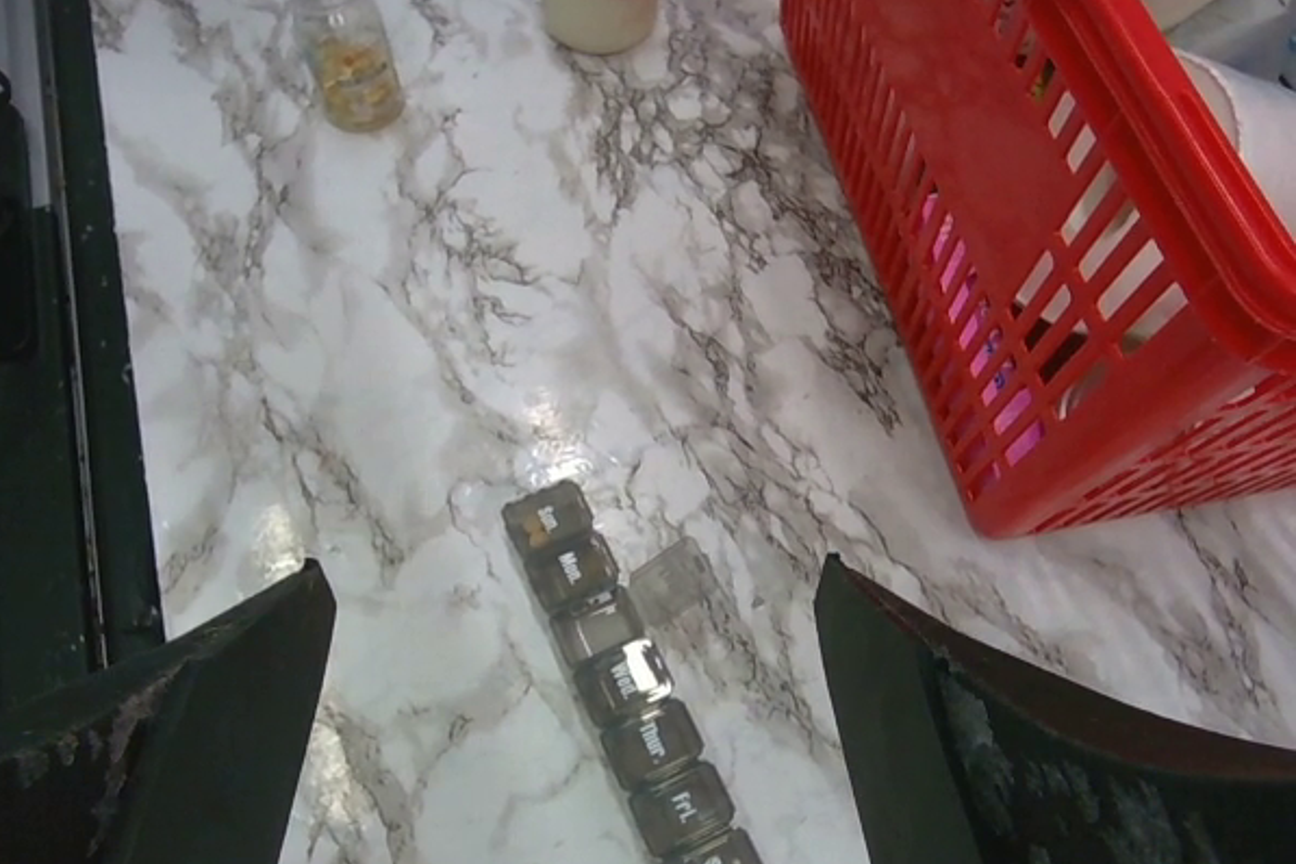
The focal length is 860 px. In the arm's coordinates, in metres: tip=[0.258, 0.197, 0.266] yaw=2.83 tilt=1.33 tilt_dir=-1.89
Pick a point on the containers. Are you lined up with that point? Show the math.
Containers: at (634, 704)
Going straight down, the gripper lands at: (588, 776)
Error right in the image ≈ 0.021 m
Error up in the image ≈ 0.027 m
Image right, in the arm's axes = (cos(yaw), sin(yaw)) = (cos(2.83), sin(2.83)) = (-0.952, 0.307)
Image up, in the arm's axes = (-sin(yaw), cos(yaw)) = (-0.307, -0.952)
Move = error right × image right + error up × image up = 0.021 × (-0.952, 0.307) + 0.027 × (-0.307, -0.952) = (-0.028, -0.019) m
Goal = tip + move = (0.258, 0.197) + (-0.028, -0.019) = (0.230, 0.178) m
Length of the move = √((-0.028)² + (-0.019)²) = 0.034 m
Lined up (within 0.02 m)? 0.034 ≥ 0.02, so no
